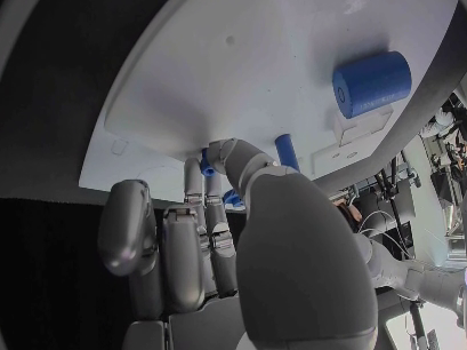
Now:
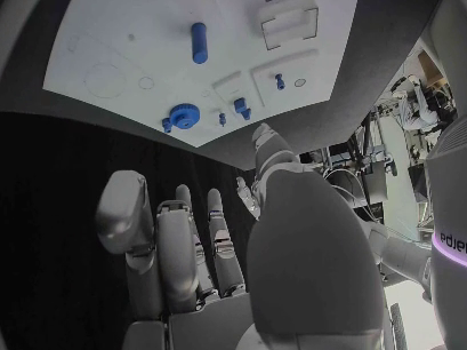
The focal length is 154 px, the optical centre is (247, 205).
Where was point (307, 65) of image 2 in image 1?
[362, 142]
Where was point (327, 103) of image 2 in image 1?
[367, 158]
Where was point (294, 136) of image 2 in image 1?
[330, 184]
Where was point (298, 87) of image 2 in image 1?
[349, 158]
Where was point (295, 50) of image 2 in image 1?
[355, 134]
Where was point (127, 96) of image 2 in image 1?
[181, 188]
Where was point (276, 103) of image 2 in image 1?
[325, 170]
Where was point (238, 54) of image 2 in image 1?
[305, 145]
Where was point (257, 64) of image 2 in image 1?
[319, 149]
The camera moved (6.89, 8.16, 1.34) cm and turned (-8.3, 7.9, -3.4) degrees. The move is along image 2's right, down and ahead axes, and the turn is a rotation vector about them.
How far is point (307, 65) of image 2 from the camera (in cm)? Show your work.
Match in image 1: (362, 142)
Lens distortion: too large to triangulate
Depth ≈ 20.6 cm
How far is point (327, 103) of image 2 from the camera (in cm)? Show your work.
Match in image 1: (367, 158)
Lens distortion: too large to triangulate
Depth ≈ 34.3 cm
